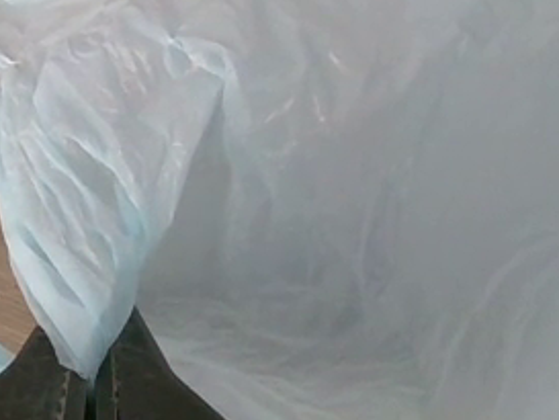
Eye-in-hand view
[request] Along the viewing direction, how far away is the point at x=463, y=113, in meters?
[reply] 0.249 m
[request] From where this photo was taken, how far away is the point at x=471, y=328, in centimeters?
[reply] 28.8 cm
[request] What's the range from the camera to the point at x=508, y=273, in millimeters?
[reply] 287 mm
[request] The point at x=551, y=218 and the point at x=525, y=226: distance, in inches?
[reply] 0.4 in
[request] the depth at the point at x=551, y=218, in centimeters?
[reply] 28.5 cm
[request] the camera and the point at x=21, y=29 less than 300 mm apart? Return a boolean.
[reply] true
